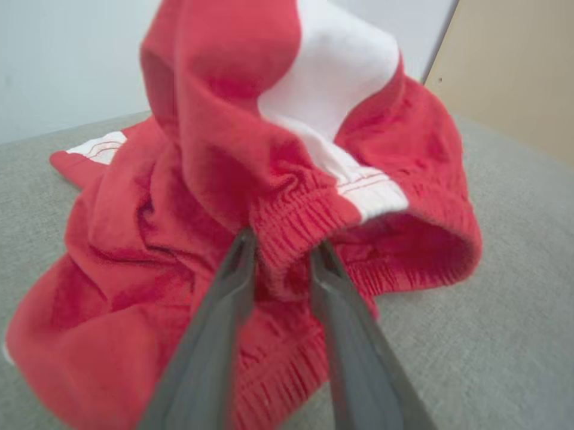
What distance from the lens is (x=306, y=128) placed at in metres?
0.105

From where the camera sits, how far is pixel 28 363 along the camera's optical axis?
0.086 metres

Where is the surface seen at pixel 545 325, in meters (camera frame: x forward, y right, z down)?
(0.165, 0.148, 0.063)

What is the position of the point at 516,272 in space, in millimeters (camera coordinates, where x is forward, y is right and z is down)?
(194, 151, 38)

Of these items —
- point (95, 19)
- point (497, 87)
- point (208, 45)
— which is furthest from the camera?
point (497, 87)

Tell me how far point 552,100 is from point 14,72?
1130mm

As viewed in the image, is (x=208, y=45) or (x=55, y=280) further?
(x=55, y=280)

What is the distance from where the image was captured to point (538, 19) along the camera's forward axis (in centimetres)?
79.5

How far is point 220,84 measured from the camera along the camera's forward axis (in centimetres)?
8.9

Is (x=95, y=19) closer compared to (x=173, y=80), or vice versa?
(x=173, y=80)

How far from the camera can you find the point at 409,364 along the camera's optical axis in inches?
4.91

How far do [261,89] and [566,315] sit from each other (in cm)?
22.2

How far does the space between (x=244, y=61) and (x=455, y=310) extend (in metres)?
0.156

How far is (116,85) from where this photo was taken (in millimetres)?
416

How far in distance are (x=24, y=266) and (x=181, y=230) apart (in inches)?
2.84

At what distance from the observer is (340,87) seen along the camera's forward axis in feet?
0.341

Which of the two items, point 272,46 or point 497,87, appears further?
point 497,87

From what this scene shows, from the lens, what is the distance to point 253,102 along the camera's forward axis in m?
0.097

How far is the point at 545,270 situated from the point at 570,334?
0.052 metres

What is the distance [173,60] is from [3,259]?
0.379ft

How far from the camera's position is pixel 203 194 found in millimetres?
101

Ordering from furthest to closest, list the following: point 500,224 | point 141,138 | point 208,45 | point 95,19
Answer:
point 95,19 > point 500,224 > point 141,138 > point 208,45

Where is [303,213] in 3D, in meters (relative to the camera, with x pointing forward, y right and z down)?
(0.096, 0.005, 0.000)
